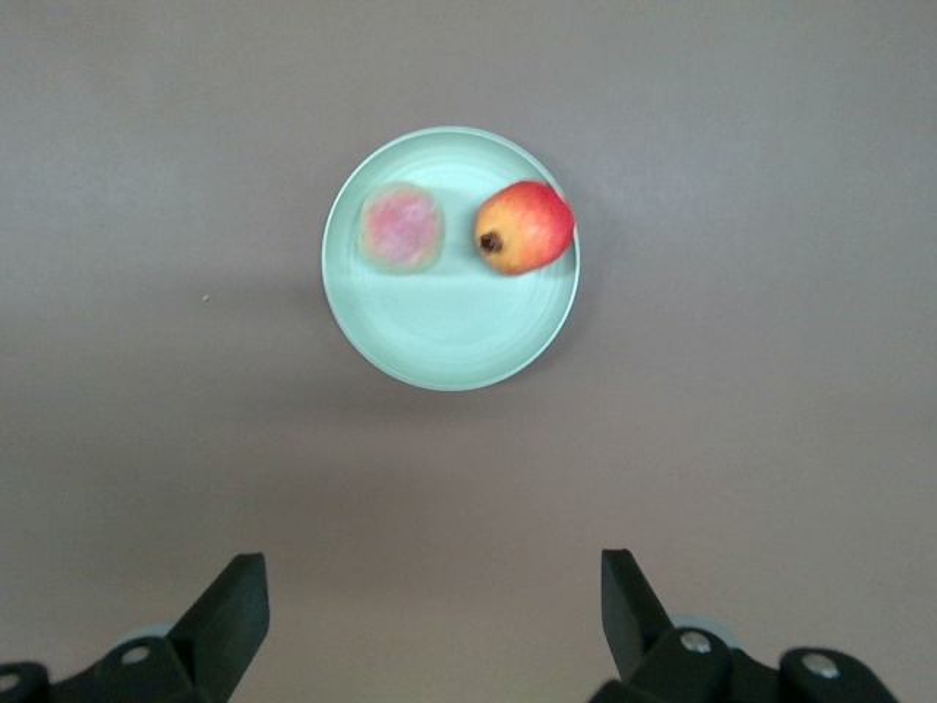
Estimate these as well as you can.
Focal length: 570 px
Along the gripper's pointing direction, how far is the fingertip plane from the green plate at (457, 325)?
14.5 in

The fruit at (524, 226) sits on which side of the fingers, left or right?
Right

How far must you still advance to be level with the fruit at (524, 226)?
11.3 in

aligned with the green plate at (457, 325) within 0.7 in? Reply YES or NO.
NO

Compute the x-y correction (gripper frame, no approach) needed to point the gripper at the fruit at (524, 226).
2.1 in to the right, 4.9 in up

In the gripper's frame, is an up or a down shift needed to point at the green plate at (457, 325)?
Up

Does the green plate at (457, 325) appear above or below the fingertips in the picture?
Above

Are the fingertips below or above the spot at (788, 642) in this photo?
Above

